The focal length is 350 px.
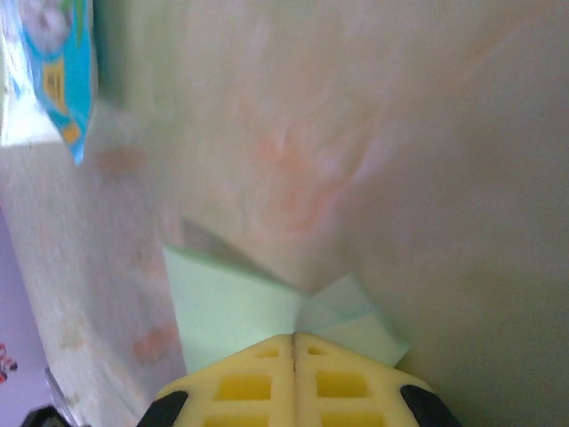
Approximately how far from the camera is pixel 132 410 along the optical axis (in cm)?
24.6

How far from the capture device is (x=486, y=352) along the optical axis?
2.37 inches

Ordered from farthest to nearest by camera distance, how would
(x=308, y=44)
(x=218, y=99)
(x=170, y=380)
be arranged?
(x=170, y=380), (x=218, y=99), (x=308, y=44)

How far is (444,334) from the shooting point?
0.065 meters

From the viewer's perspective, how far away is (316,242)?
8.2 cm

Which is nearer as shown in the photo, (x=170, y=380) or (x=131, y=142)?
(x=131, y=142)

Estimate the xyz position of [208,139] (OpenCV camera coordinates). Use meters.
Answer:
(-0.023, -0.022, 0.102)

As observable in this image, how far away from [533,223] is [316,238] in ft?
0.142

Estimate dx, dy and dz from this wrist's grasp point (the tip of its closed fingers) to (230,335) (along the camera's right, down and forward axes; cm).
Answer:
(-2.1, 0.5, 2.5)

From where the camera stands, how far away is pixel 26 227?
380mm

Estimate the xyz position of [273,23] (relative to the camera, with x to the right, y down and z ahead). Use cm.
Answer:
(-0.3, -4.2, 7.5)

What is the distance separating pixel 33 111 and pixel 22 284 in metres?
0.474

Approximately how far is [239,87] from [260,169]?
21 millimetres

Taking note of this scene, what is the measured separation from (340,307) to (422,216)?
0.102 feet

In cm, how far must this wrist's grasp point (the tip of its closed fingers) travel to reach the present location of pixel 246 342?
2.5

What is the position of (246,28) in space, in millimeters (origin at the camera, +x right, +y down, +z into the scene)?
(-10, -44, 81)

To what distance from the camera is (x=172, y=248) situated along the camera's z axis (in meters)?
0.136

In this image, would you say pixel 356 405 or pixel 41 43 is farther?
pixel 41 43

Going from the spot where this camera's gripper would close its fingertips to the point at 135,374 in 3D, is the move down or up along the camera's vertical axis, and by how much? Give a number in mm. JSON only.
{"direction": "down", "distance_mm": 65}

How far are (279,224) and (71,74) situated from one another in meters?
0.094

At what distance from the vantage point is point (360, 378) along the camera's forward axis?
0.070m

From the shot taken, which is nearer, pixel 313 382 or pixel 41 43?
pixel 313 382

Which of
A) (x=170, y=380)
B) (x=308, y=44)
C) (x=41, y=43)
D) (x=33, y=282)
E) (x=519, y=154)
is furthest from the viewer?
(x=33, y=282)

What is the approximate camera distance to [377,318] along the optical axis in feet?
0.245

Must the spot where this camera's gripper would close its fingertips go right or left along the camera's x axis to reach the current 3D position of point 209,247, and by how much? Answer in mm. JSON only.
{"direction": "left", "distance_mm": 28}

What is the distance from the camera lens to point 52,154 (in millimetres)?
229

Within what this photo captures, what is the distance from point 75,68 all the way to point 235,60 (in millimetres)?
69
